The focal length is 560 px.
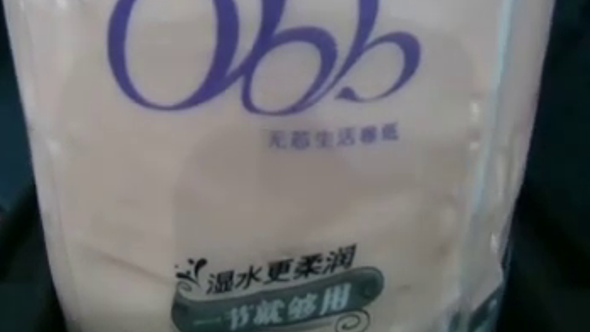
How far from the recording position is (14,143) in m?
0.382

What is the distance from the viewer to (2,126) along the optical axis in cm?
38.5

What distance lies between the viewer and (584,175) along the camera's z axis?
0.485 meters

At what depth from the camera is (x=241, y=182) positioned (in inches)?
2.64

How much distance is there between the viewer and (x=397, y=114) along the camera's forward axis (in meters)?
0.067

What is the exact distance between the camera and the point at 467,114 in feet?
0.228

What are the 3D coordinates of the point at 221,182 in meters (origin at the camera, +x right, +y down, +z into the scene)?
(-0.009, 0.002, 0.067)

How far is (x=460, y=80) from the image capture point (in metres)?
0.067

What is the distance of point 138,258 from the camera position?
2.83 inches

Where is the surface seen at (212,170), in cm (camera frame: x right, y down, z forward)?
(-1.0, 0.1, 6.6)

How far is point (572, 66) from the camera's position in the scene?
0.429 m
